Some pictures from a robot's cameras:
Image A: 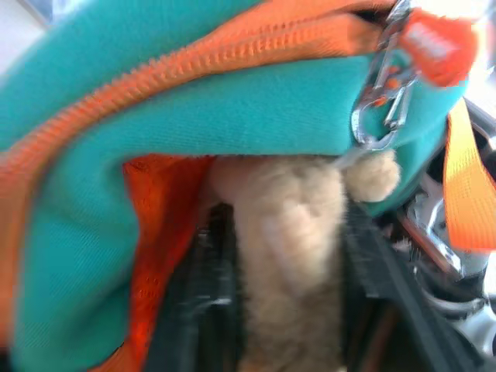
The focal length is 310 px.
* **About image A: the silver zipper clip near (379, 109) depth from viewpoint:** 66mm
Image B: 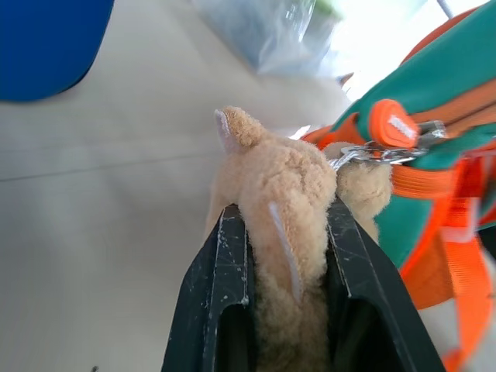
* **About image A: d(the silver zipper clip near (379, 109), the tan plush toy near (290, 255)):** 37mm
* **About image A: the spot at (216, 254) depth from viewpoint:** 64mm
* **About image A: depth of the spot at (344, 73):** 65mm
